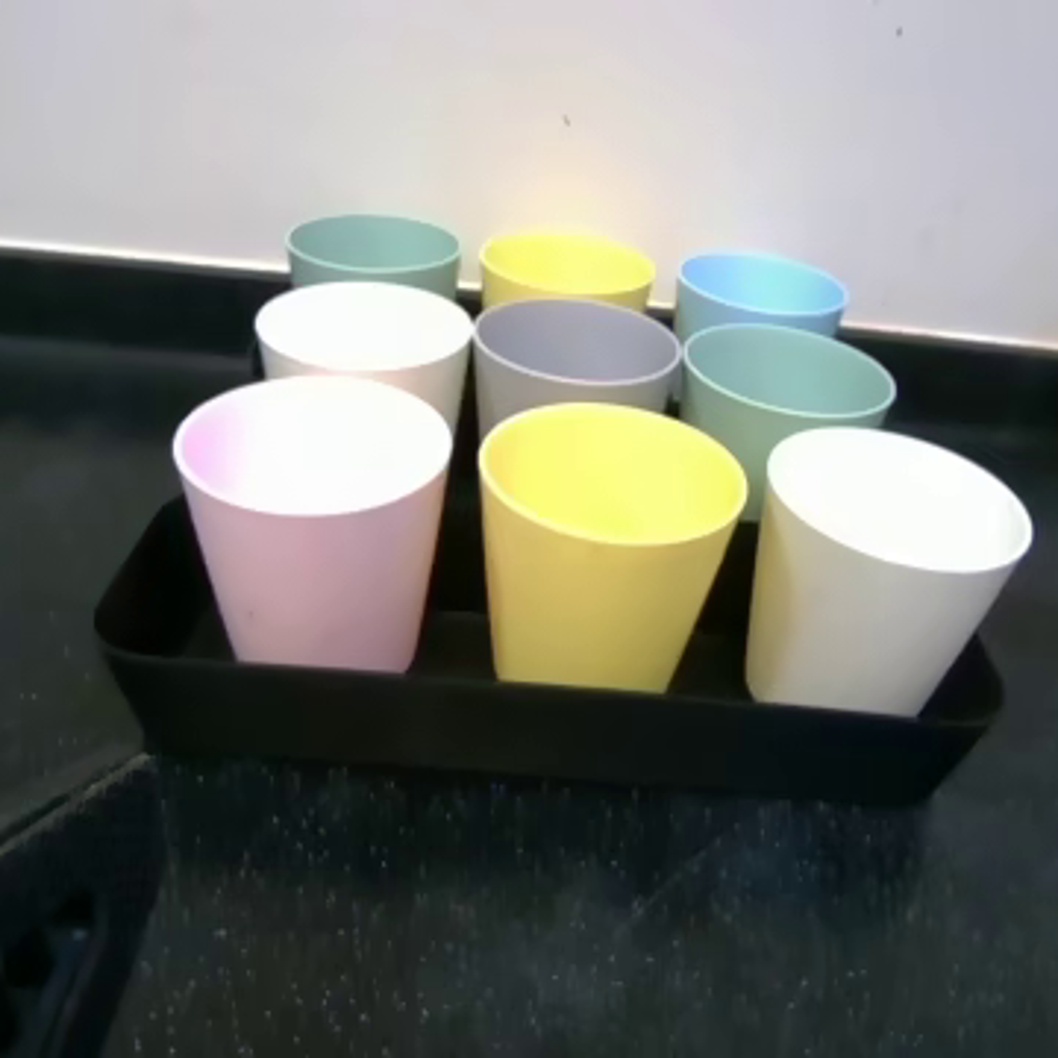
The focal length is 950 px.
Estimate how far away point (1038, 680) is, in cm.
35.4
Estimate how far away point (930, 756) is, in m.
0.277
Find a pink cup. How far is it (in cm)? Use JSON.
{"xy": [315, 515], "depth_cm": 23.9}
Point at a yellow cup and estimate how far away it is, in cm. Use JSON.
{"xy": [606, 542], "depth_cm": 24.5}
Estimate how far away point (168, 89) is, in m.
0.489
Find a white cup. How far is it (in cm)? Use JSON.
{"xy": [880, 565], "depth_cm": 25.1}
